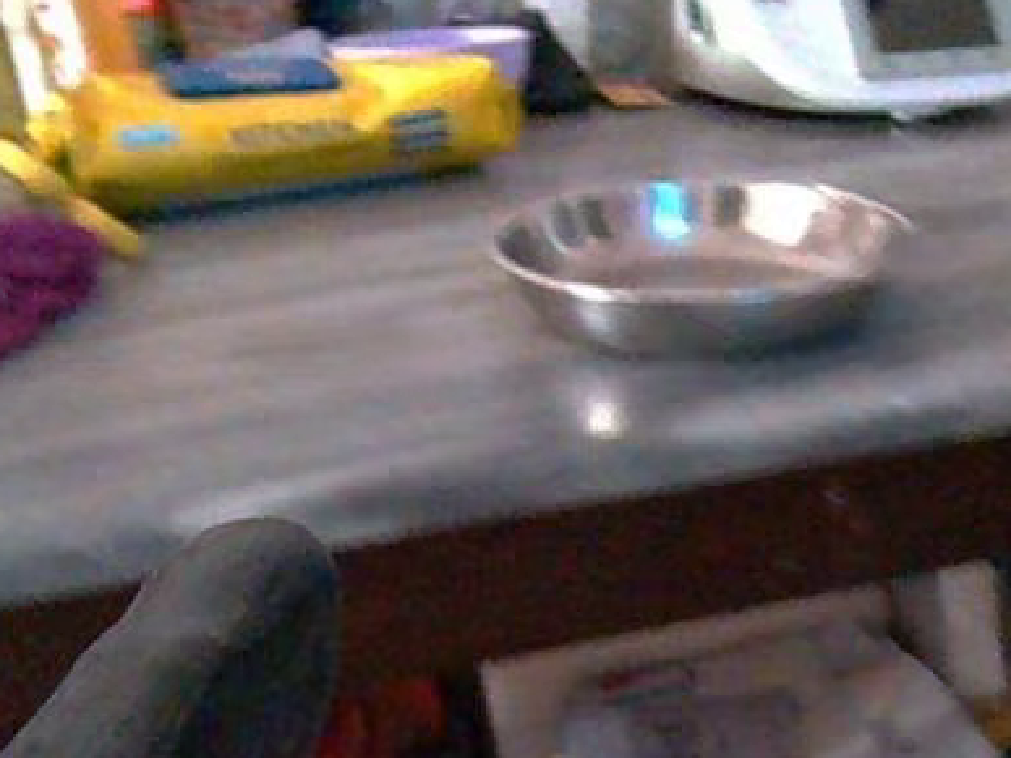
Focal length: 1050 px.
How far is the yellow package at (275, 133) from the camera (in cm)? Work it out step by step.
Actual size ≈ 23.8 cm
Edges: (67, 147), (521, 117)
Apparent size = √((521 - 67)² + (147 - 117)²) = 455 px
Distance from the camera = focal length × actual size / apparent size = 1050 × 23.8 / 455 = 54.9 cm
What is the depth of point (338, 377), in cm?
35.0
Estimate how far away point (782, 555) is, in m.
0.345
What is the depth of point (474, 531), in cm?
30.3
